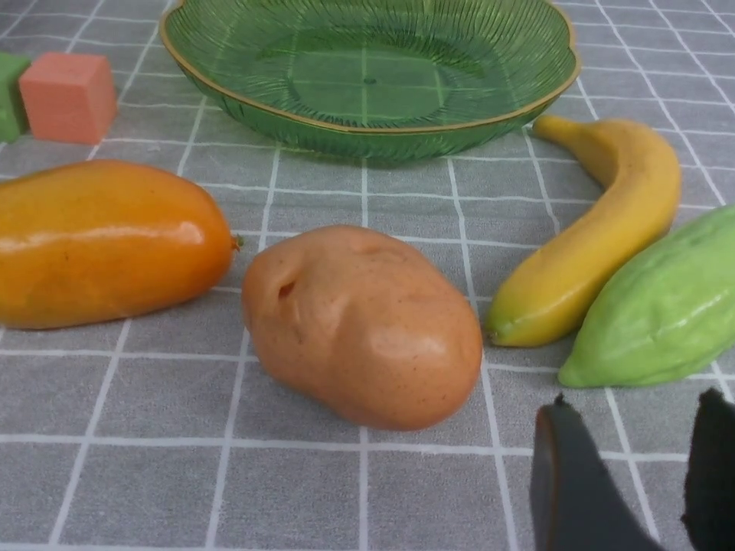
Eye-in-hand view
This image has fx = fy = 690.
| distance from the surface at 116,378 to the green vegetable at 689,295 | 217 mm |
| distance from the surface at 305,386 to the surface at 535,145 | 241 mm |
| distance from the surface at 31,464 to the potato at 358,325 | 123 mm |
